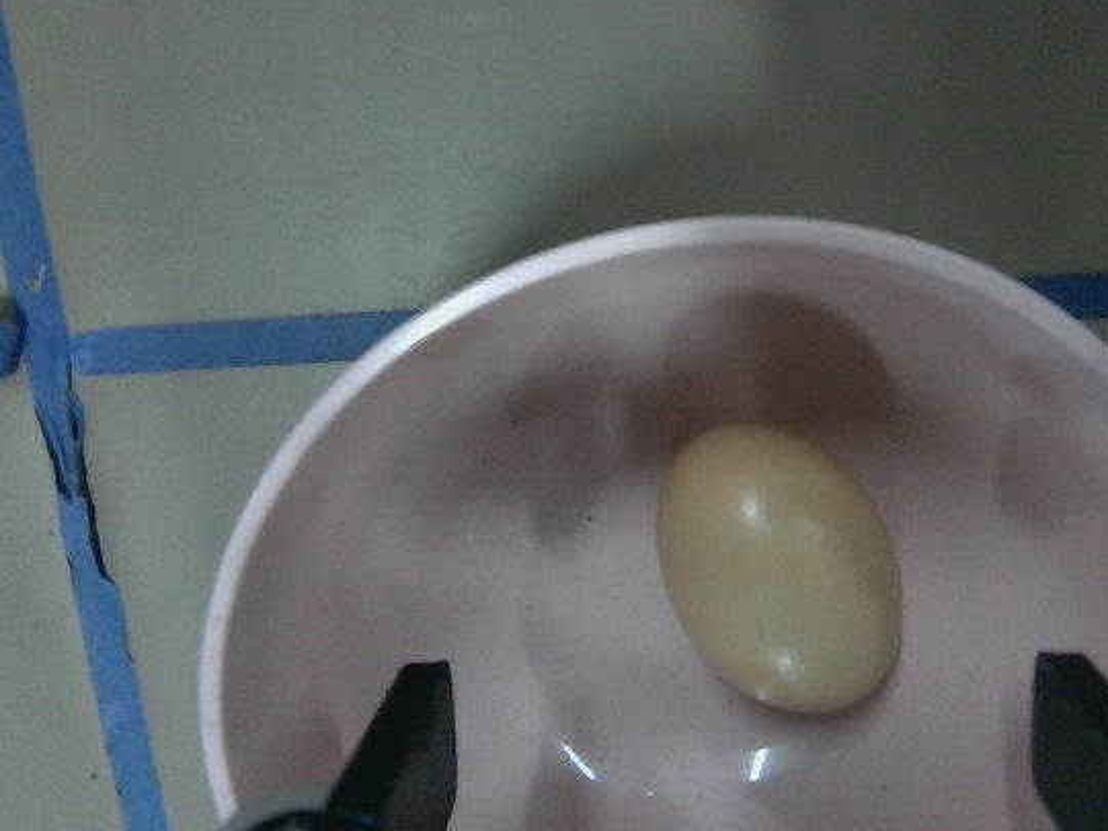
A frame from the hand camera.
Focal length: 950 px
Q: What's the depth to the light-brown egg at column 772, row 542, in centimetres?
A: 16.5 centimetres.
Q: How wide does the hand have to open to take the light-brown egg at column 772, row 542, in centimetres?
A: 4.0 centimetres.
